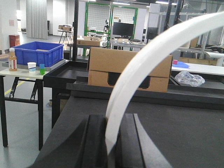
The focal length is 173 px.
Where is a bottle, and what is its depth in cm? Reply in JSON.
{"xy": [13, 60], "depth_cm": 138.7}
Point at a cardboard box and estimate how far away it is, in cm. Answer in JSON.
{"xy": [112, 61], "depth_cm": 95.5}
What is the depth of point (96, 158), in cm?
7.0
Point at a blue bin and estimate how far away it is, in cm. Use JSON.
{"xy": [36, 52], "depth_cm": 146.0}
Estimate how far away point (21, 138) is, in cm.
161.1
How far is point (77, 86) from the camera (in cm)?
95.8
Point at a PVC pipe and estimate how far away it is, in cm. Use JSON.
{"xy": [140, 66], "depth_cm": 8.2}
